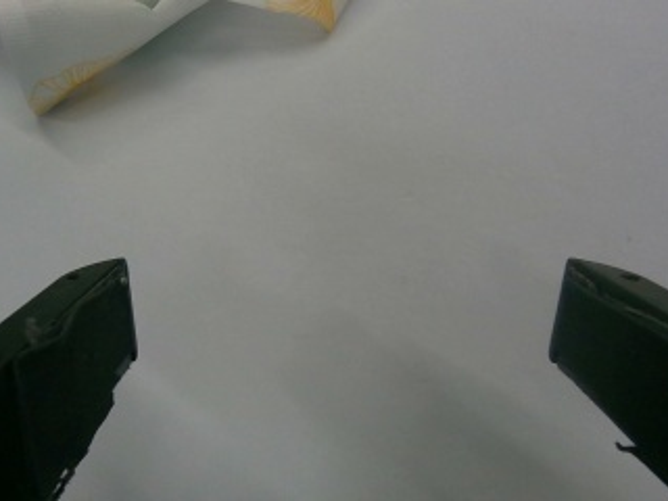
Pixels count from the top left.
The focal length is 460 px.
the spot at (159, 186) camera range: 0.169 m.
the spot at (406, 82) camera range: 0.190 m.
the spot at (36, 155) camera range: 0.181 m.
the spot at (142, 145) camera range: 0.180 m.
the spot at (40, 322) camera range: 0.065 m.
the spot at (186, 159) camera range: 0.175 m.
